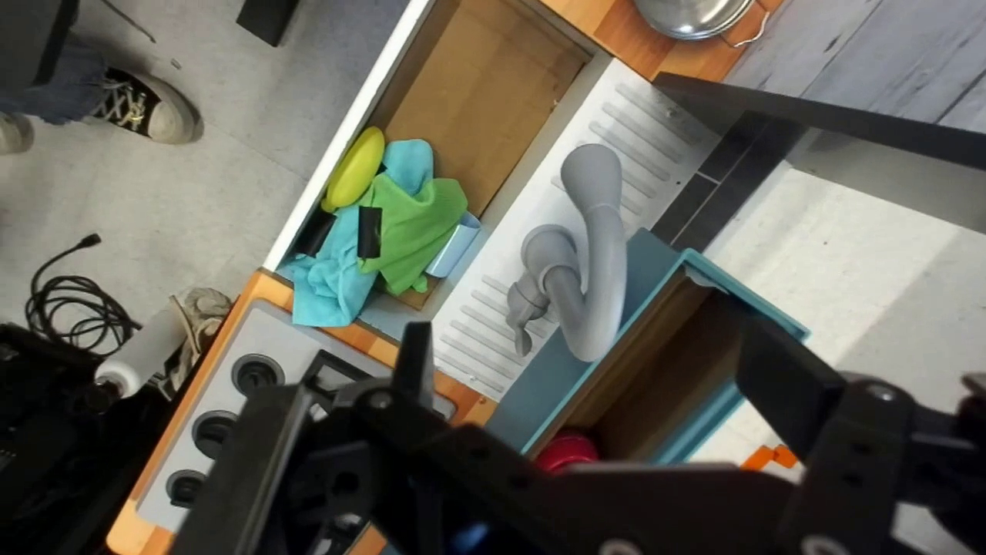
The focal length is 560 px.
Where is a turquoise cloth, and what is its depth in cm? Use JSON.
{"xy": [409, 156], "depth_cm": 55.7}
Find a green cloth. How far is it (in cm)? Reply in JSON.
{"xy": [419, 220], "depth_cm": 49.8}
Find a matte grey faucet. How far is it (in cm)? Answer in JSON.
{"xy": [549, 284], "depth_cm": 43.8}
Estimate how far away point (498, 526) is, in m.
0.078
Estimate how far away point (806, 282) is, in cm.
42.0
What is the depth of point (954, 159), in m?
0.197
